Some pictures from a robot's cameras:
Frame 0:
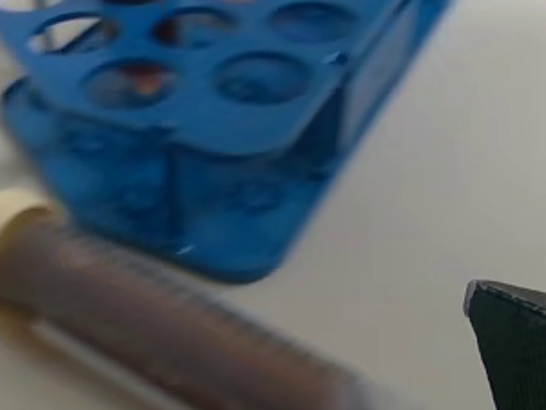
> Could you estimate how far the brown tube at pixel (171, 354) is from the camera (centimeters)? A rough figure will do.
15 cm
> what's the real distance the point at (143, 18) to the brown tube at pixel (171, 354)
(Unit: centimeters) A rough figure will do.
12 cm
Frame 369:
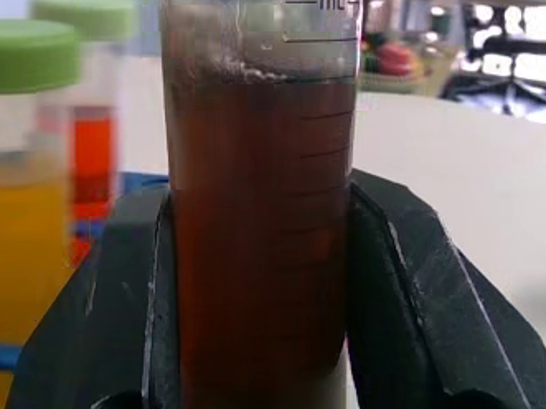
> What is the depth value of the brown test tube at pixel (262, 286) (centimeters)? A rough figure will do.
8 cm
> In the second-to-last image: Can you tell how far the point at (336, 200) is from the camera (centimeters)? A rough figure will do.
22 cm
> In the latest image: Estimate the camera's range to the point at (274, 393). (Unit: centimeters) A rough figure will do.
9 cm
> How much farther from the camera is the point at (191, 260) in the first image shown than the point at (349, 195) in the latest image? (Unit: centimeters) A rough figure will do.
11 cm
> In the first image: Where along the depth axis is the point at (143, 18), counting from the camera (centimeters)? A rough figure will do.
22 cm
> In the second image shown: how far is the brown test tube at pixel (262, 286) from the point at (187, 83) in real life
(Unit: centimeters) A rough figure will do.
3 cm
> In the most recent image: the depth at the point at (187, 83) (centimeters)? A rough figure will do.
8 cm
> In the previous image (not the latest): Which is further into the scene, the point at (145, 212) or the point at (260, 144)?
The point at (145, 212)
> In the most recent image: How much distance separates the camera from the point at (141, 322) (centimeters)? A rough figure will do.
6 cm
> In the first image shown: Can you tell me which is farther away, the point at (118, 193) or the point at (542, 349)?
The point at (118, 193)
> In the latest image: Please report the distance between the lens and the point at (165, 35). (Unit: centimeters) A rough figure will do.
8 cm
